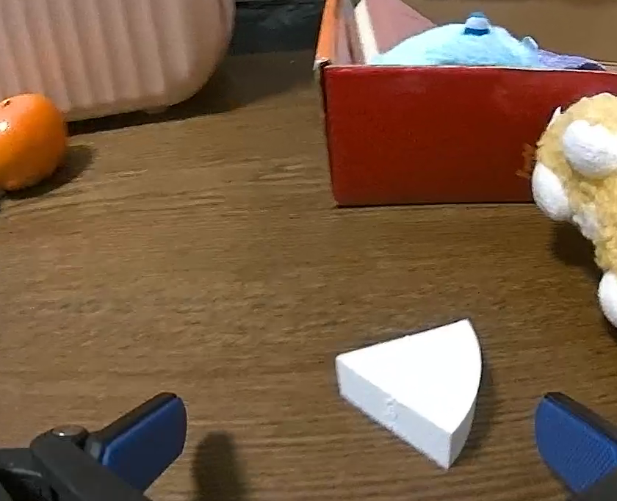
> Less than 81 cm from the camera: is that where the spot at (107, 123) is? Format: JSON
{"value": true}
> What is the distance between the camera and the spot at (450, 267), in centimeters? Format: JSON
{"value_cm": 21.9}
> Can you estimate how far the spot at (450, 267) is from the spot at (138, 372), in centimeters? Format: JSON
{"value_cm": 12.9}
